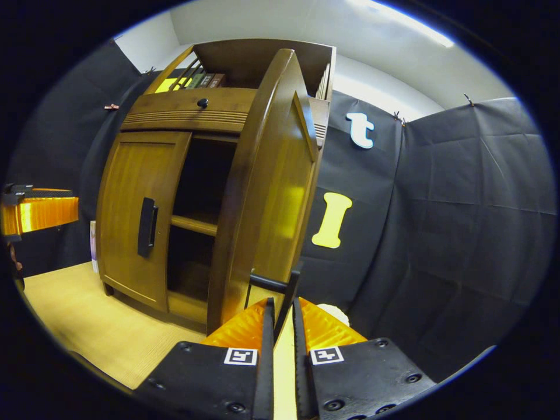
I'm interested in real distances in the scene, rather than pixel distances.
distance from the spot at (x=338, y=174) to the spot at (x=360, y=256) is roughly 53.3 centimetres
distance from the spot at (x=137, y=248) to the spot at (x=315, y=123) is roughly 53.0 centimetres
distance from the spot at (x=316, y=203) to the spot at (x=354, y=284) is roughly 60.9 centimetres
